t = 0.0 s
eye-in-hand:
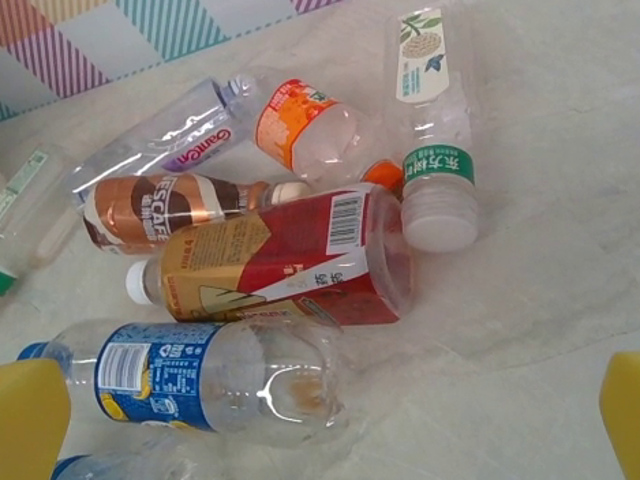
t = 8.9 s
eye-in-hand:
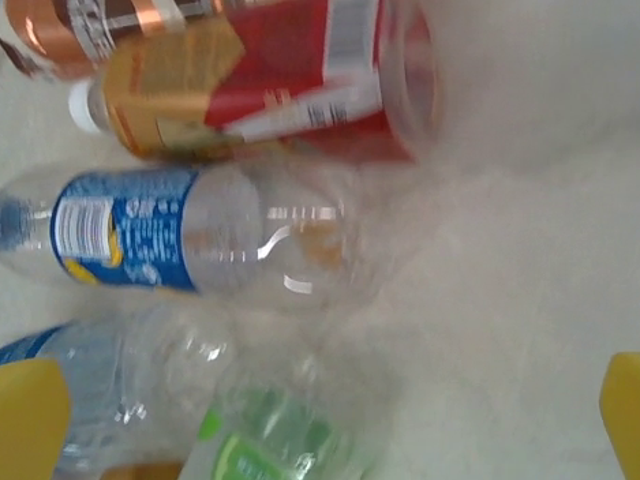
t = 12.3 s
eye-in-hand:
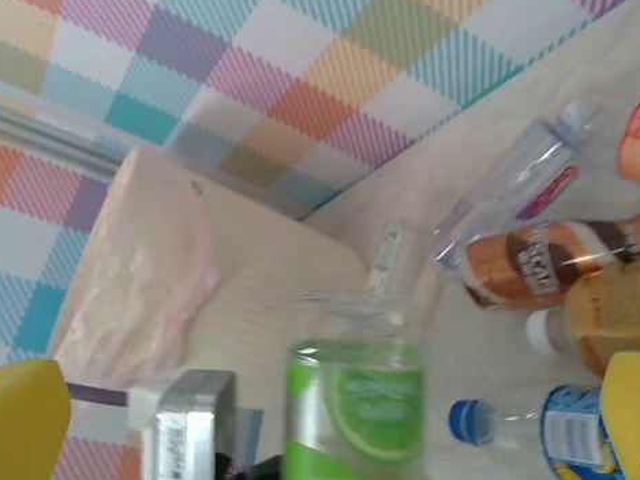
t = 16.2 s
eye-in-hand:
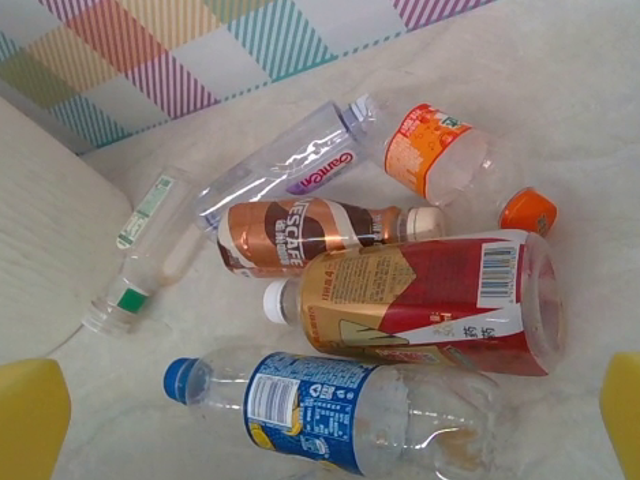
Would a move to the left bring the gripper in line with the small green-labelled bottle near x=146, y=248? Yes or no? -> yes
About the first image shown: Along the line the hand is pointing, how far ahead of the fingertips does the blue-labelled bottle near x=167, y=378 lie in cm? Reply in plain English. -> The fingertips would draw even with the blue-labelled bottle near x=167, y=378 after a forward move of 13.3 cm.
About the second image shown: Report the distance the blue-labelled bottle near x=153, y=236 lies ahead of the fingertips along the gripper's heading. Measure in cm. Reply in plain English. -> The remaining forward travel before the fingers are even with the blue-labelled bottle near x=153, y=236 is 11.3 cm.
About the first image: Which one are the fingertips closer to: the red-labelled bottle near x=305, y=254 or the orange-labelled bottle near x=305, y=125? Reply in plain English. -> Looking at the red-labelled bottle near x=305, y=254 and the orange-labelled bottle near x=305, y=125, the one closer to the robot's fingers is the red-labelled bottle.
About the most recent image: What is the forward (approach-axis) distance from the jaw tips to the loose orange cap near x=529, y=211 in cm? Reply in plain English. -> The loose orange cap near x=529, y=211 lies ahead of the gripper tips, along the gripper axis, by 20.2 cm.
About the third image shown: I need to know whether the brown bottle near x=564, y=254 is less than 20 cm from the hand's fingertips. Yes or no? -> no
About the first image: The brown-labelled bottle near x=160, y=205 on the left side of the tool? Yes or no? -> yes
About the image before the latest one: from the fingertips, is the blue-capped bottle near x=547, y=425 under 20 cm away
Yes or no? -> no
